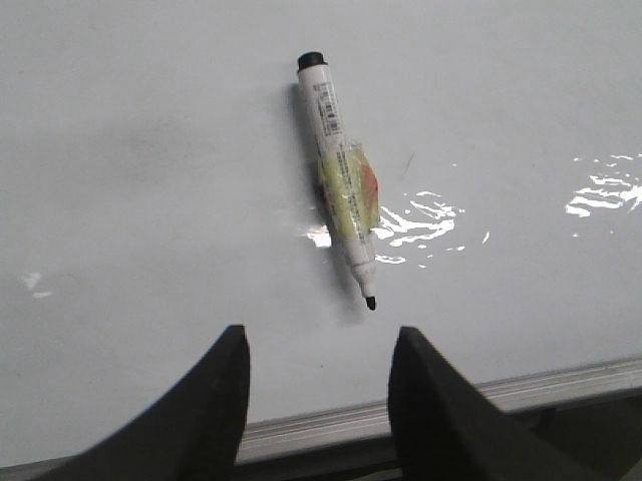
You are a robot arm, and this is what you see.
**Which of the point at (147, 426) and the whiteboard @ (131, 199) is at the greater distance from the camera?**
The whiteboard @ (131, 199)

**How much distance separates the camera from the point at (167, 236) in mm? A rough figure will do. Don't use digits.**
Two hundred fifty-five millimetres

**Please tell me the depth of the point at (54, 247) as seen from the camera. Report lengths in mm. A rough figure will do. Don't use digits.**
Two hundred forty-eight millimetres

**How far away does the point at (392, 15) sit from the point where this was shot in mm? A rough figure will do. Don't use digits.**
Two hundred sixty-two millimetres

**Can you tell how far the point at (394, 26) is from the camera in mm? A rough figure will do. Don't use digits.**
Two hundred sixty-three millimetres

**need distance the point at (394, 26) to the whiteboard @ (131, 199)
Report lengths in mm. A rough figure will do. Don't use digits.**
One hundred sixty-four millimetres

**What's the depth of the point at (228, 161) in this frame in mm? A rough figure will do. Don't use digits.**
Two hundred fifty-seven millimetres

